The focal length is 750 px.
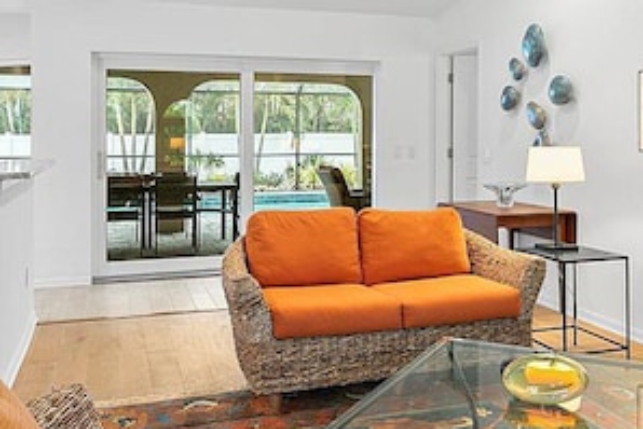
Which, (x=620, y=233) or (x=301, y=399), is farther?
(x=620, y=233)

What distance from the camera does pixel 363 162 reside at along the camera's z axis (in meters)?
7.39

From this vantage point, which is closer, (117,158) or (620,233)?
(620,233)

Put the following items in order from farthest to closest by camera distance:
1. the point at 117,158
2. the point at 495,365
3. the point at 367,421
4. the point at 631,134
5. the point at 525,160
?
the point at 117,158 → the point at 525,160 → the point at 631,134 → the point at 495,365 → the point at 367,421

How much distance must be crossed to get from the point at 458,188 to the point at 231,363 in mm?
3661

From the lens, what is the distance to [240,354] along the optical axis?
370 centimetres

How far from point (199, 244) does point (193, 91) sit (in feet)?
4.66

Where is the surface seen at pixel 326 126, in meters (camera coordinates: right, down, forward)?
(0.06, -0.87, 7.21)

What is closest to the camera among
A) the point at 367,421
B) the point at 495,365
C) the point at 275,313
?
the point at 367,421

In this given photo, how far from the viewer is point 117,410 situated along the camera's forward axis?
3571 mm

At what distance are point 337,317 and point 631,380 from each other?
55.8 inches

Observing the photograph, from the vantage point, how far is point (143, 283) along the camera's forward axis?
21.8 feet

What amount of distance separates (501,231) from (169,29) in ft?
11.1

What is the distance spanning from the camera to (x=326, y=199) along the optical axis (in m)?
7.23

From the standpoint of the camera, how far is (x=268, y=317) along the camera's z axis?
3521mm

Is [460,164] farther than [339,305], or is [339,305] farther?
[460,164]

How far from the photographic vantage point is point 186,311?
18.4 ft

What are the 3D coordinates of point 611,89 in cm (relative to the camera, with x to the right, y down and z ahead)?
(187, -81, 466)

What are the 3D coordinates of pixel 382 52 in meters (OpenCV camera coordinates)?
(0.61, -1.59, 7.18)

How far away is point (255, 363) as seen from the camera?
11.6 feet

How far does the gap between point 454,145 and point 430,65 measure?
32.7 inches

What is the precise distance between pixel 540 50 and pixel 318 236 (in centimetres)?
245

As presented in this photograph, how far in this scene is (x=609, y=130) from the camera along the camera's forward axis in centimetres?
470
